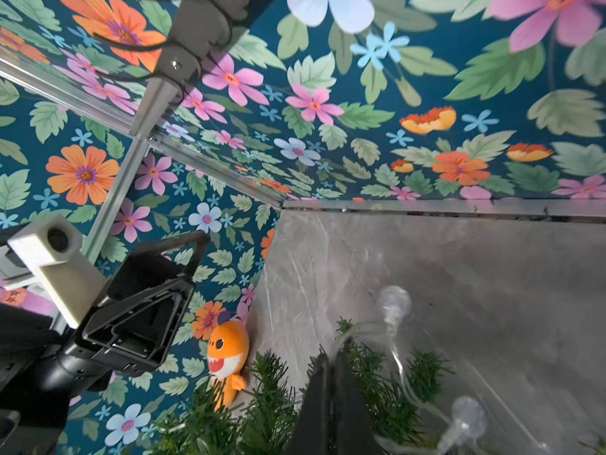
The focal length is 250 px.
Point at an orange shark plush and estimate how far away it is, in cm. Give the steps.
Location: (228, 348)
Endpoints: (208, 364), (243, 364)
Apparent size = 243 − 208 = 35 px
Actual size ≈ 8.3 cm
Distance = focal length × actual size / apparent size = 250 × 8.3 / 35 = 59.3 cm
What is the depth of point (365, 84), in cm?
25.3
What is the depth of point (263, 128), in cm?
40.7
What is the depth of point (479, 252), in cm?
37.0
